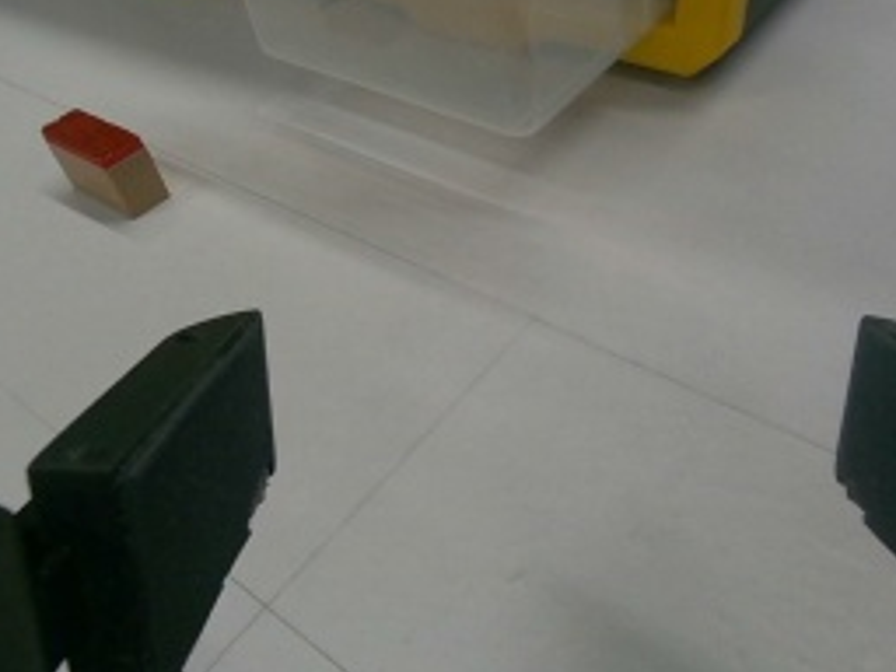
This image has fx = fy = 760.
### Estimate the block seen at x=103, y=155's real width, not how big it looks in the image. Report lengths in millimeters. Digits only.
40

